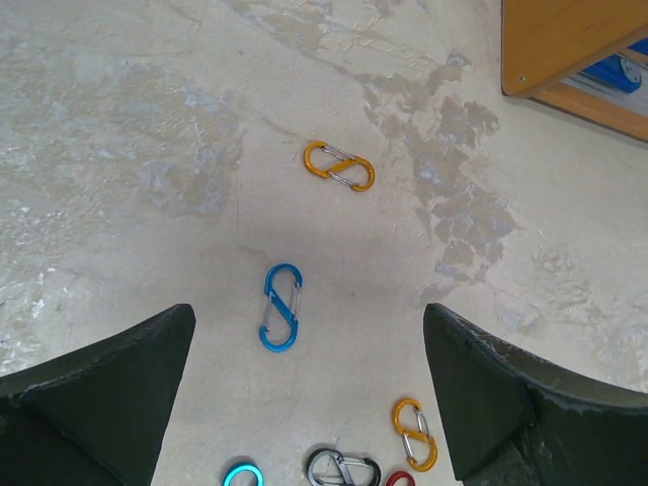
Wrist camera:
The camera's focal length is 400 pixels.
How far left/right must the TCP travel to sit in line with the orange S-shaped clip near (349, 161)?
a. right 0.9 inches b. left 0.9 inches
a
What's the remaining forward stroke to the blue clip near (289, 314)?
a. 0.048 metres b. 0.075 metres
a
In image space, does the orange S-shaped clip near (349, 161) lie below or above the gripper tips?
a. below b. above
b
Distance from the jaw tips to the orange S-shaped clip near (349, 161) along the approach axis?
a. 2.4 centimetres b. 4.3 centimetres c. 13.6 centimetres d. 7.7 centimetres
c
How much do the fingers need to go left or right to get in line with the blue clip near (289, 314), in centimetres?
left 1.5 centimetres
